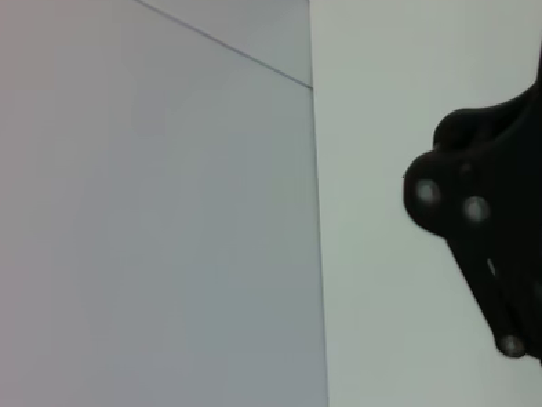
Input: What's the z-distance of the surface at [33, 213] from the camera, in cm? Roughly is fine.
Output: 21
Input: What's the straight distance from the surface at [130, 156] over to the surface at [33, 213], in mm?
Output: 34
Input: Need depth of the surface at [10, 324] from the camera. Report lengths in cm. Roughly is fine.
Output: 20
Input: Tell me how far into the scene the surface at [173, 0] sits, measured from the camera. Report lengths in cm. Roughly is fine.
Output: 27
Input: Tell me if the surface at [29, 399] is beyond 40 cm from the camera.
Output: No.
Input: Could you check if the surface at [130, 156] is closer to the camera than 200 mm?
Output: No.
